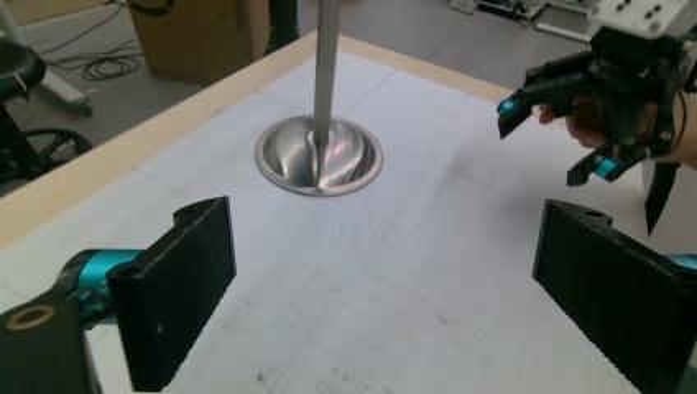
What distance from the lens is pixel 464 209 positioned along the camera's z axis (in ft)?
1.25

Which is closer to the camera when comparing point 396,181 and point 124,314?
point 124,314

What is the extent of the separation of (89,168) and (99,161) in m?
0.01

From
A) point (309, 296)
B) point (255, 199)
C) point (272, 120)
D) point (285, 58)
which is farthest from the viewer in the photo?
point (285, 58)

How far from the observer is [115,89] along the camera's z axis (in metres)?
1.55

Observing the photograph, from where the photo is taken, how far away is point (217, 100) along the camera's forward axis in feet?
1.64

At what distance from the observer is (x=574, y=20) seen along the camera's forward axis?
2867 mm

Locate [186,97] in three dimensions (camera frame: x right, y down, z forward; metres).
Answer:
(-0.711, -0.438, 1.559)

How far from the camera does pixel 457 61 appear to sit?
212.6cm

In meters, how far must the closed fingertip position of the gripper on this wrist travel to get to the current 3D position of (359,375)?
0.18

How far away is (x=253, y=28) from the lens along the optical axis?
143.8 cm

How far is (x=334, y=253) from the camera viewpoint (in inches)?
12.68

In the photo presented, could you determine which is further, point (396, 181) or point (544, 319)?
point (396, 181)

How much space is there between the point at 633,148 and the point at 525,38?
106.19 inches

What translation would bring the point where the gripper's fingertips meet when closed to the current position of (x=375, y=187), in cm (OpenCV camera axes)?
(2.0, -1.8, 27.5)

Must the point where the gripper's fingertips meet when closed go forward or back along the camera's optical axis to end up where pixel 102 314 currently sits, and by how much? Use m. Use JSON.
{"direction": "back", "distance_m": 0.045}

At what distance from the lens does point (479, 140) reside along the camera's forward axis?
47.2 cm

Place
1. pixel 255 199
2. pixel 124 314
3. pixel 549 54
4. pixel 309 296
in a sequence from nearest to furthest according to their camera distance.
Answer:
pixel 124 314, pixel 309 296, pixel 255 199, pixel 549 54

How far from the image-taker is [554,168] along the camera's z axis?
448 mm

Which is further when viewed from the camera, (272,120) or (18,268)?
(272,120)

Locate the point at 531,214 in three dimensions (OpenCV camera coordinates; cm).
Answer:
(19.8, 1.8, 38.5)

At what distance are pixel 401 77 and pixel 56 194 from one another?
1.550 feet

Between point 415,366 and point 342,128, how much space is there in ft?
0.94

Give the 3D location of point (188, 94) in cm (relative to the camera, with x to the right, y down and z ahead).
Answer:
(-71.1, -45.7, 157.4)

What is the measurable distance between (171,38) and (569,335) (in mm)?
1706

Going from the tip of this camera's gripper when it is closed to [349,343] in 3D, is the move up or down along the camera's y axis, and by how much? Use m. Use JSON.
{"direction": "down", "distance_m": 0.102}

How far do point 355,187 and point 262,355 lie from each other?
190mm
